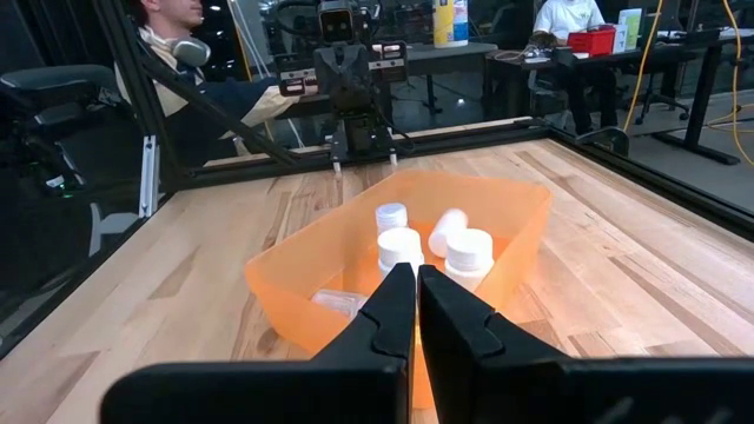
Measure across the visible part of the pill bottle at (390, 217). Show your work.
Physical span ≈ 3.2 cm
Edge pixels: (376, 220), (407, 214)
Apparent span = √((407 - 376)² + (220 - 214)²) = 32 px
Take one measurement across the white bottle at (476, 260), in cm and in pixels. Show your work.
Physical span ≈ 3.6 cm
Edge pixels: (447, 260), (494, 260)
Apparent span = 494 - 447 = 47 px
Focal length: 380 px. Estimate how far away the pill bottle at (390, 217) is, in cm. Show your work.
Depth = focal length × physical span / apparent span = 380 × 3.2 / 32 = 38.0 cm
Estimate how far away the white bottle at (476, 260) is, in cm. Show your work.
Depth = focal length × physical span / apparent span = 380 × 3.6 / 47 = 29.1 cm
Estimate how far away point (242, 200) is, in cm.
62.7
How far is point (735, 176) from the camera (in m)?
2.35
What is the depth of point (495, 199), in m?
0.41
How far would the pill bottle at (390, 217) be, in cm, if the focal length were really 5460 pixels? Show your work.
Depth = focal length × physical span / apparent span = 5460 × 3.2 / 32 = 546.0 cm
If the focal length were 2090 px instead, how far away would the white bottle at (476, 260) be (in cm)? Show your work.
Depth = focal length × physical span / apparent span = 2090 × 3.6 / 47 = 160.1 cm
